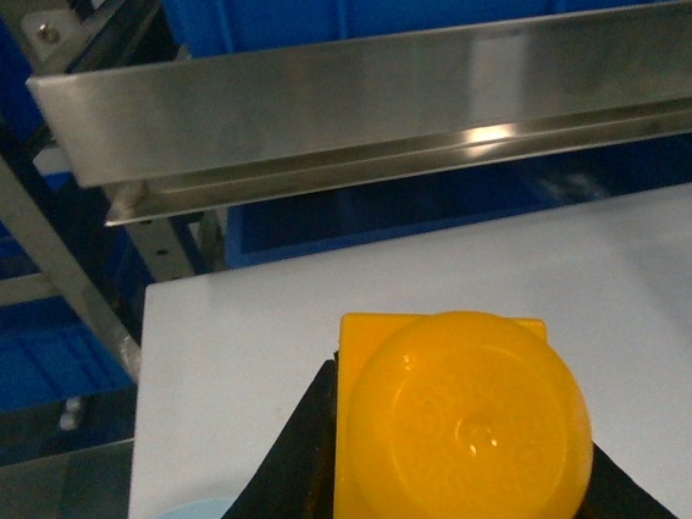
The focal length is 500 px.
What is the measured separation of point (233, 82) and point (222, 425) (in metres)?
0.21

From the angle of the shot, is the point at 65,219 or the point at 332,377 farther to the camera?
the point at 65,219

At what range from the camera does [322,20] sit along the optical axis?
27.4 cm

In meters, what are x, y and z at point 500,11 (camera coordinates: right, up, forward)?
(0.092, 0.147, 0.290)

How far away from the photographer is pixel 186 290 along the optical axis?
402 mm

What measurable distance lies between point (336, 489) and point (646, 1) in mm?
357

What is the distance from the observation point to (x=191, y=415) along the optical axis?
0.33m

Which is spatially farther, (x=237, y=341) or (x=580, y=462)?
(x=237, y=341)

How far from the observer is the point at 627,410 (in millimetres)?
309

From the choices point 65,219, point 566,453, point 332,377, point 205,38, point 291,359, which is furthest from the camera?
point 65,219

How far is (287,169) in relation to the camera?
1.117 feet

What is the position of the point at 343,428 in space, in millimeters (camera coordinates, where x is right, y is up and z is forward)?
(0, -23, 67)

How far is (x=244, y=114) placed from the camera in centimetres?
29.3

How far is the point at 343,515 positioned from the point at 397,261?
1.140ft

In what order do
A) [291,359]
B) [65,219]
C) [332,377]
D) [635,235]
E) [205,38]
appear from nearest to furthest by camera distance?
[332,377] → [205,38] → [291,359] → [635,235] → [65,219]

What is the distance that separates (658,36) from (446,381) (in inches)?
13.78

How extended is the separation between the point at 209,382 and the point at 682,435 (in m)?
0.31

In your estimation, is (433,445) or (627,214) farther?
(627,214)

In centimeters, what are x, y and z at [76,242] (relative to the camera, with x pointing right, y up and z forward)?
(-26.3, 1.6, 49.4)

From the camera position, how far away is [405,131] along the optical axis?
1.055 ft

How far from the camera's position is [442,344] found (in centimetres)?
6.4

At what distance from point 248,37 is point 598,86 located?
0.23 meters

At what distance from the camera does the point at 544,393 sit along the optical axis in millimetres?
61
